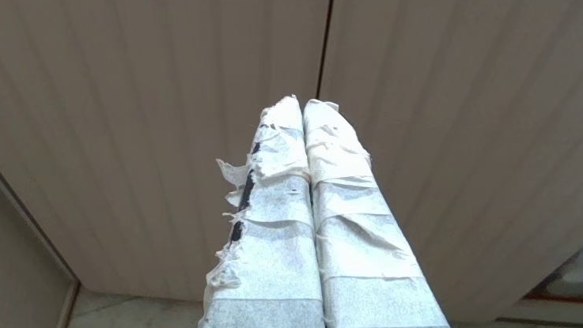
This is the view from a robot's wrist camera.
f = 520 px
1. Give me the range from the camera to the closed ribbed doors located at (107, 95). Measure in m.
0.547 meters
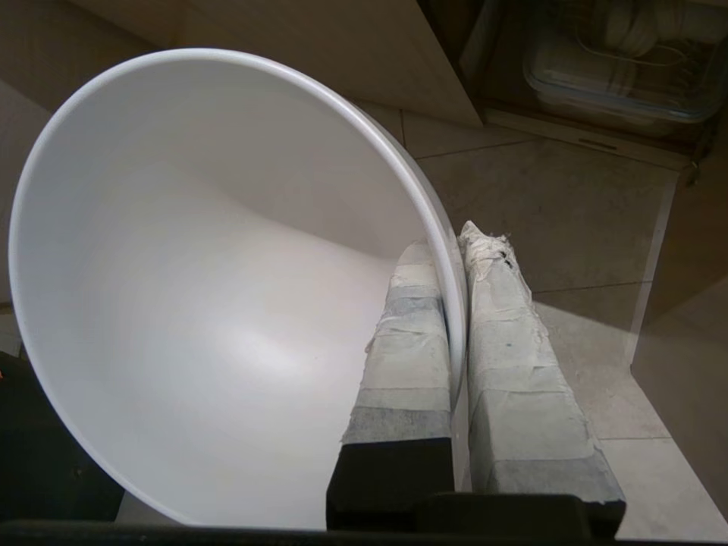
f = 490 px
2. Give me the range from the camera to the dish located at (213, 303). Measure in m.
0.169 meters
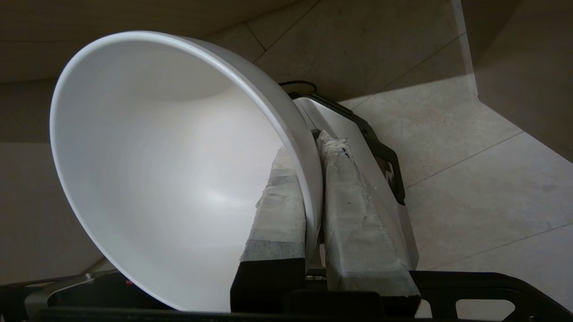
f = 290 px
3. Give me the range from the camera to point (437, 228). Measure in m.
1.041 meters
